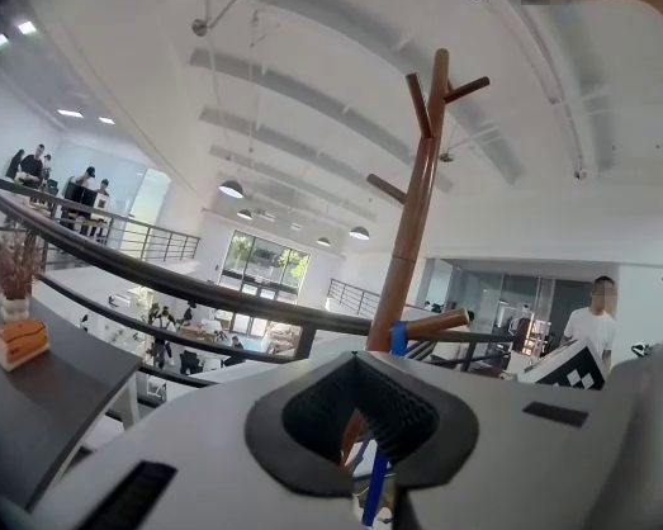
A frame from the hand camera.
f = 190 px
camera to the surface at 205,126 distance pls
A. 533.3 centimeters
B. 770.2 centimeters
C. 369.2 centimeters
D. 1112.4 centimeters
C
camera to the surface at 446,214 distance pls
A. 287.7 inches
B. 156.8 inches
B
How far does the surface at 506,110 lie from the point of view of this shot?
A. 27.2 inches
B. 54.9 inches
B
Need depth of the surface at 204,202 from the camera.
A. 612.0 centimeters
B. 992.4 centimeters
A
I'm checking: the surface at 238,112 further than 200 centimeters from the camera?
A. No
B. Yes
B
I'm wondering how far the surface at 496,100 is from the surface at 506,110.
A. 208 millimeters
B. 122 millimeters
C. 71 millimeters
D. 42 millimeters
A
